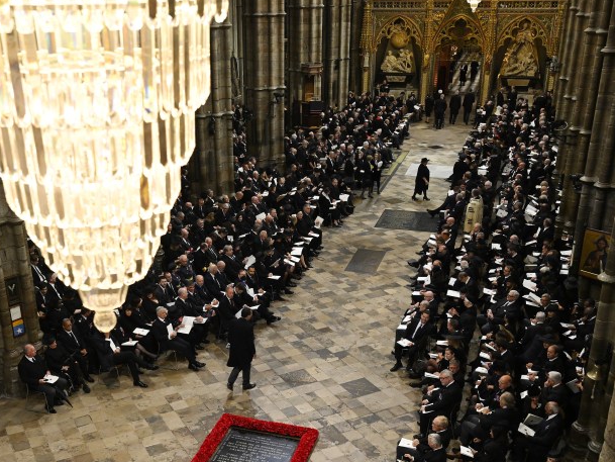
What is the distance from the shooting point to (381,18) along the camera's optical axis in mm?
32524

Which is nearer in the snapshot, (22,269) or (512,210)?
(22,269)

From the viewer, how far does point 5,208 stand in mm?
10435

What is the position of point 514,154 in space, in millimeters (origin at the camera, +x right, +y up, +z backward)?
(6760, 2501, -22445)

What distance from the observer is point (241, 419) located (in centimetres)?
1007

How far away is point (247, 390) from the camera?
10929 mm

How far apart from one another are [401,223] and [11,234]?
10.9 meters

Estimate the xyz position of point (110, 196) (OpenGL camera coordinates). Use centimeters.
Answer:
(-110, 19, -388)

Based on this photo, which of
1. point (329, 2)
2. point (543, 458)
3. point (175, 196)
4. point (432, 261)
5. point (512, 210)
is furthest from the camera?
point (329, 2)

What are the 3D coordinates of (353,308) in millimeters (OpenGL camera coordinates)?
(935, -1567, -13803)

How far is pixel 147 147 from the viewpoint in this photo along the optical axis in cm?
394

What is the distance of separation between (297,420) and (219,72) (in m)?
10.0

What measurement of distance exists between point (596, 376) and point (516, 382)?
6.62ft

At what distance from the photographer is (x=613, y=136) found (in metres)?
10.8

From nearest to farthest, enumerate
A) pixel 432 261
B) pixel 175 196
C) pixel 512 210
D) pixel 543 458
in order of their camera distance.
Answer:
pixel 175 196
pixel 543 458
pixel 432 261
pixel 512 210

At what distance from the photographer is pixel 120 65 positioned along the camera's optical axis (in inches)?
142

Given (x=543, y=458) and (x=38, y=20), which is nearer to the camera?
(x=38, y=20)

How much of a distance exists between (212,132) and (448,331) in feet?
29.3

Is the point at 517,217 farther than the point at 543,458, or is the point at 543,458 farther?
the point at 517,217

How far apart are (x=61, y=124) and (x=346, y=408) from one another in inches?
308

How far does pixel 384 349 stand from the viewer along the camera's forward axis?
40.1ft

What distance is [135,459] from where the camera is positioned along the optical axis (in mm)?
9309

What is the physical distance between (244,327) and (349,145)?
12.9m
